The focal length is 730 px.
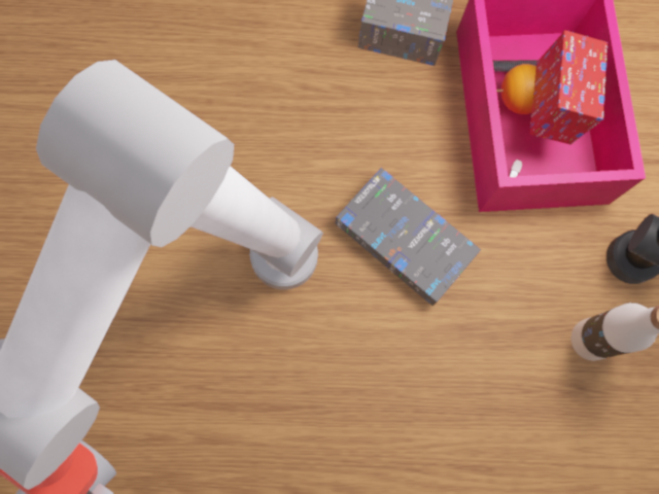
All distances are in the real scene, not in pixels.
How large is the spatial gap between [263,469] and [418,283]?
332mm

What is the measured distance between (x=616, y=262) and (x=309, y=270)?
1.442 ft

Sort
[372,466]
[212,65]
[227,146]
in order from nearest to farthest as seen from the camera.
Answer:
[227,146]
[372,466]
[212,65]

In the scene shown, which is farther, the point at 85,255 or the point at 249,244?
the point at 249,244

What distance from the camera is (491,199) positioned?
1026mm

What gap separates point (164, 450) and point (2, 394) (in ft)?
1.78

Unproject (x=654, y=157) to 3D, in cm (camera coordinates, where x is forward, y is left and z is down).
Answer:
(111.9, -49.9, -13.7)

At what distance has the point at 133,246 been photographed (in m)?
0.42

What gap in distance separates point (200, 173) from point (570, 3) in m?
0.87

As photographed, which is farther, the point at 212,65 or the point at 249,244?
the point at 212,65

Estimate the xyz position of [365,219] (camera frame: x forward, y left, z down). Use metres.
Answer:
(1.041, -0.051, -0.039)

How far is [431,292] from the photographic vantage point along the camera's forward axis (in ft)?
3.34

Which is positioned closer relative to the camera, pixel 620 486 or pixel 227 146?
pixel 227 146

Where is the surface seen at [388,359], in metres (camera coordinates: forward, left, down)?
(1.032, -0.084, 0.160)

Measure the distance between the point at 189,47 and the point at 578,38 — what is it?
57.5 centimetres

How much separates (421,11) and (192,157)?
2.595ft

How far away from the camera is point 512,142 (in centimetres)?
111.4

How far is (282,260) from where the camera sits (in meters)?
0.92

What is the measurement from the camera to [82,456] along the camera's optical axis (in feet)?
2.07

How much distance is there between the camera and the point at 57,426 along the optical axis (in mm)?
487

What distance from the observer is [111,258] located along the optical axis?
420mm

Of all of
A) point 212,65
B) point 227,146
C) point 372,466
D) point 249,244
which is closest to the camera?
point 227,146

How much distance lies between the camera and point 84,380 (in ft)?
3.32
